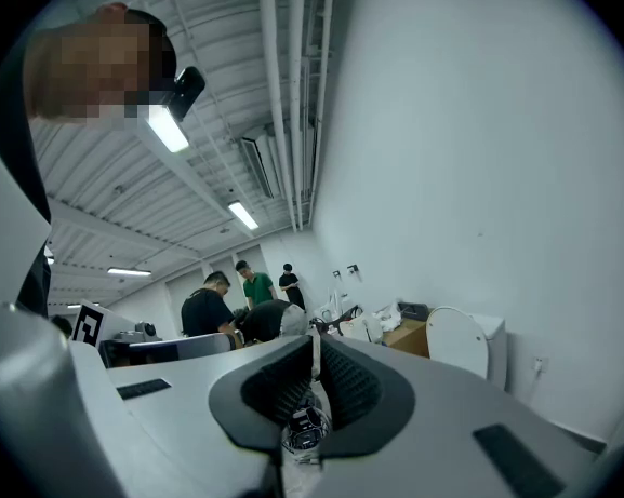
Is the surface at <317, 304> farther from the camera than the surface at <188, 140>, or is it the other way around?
the surface at <317, 304>
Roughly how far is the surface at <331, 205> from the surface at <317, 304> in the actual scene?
2.73 m
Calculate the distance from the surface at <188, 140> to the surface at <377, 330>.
2.14 m
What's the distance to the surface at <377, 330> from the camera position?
0.90 m
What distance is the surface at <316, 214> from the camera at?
3.39 m
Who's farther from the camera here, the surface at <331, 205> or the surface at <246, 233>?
the surface at <246, 233>
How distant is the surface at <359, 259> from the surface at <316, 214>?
1.67 m
